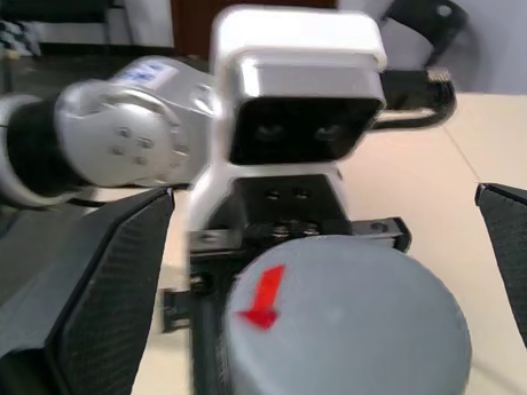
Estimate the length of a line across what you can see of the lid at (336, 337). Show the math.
Real span ≈ 4.6 cm
Edges: (223, 337), (470, 337)
Apparent span = 470 - 223 = 247 px
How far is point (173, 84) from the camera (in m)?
0.231
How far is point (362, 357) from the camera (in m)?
0.074
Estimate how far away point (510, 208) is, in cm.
8.9
